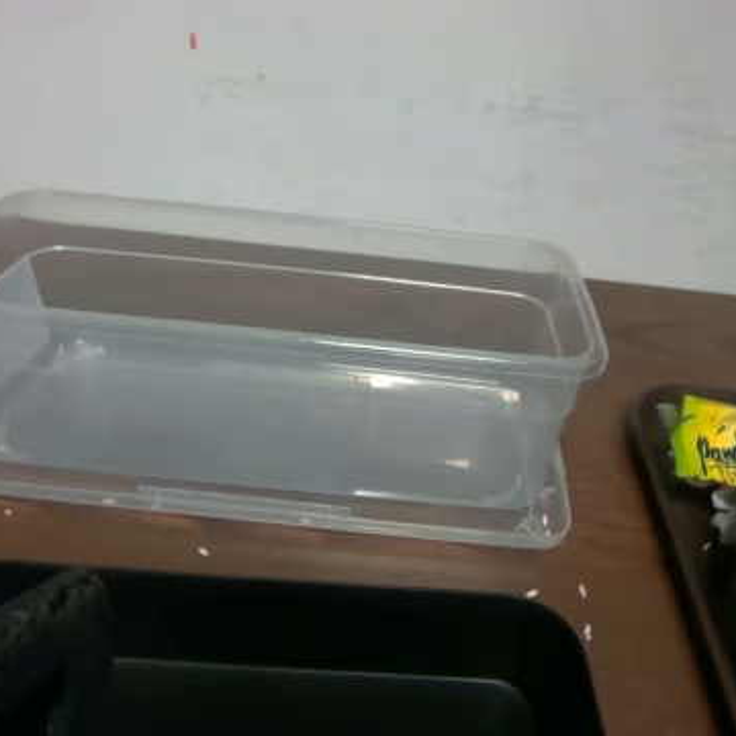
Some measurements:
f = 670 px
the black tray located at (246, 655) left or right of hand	left
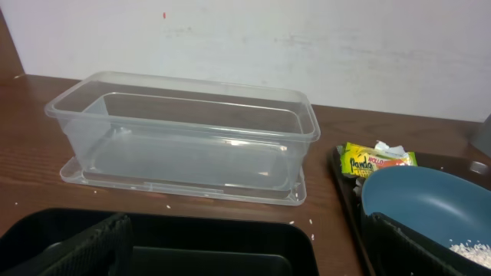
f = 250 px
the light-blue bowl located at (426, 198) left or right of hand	right
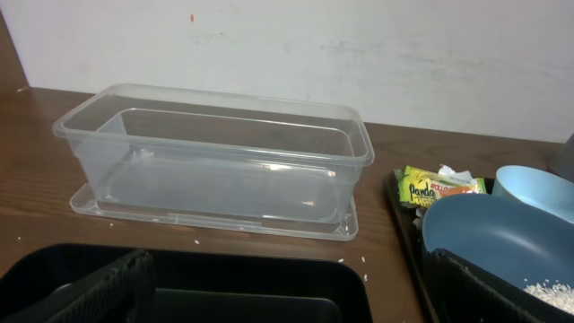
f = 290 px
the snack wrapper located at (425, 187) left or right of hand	right
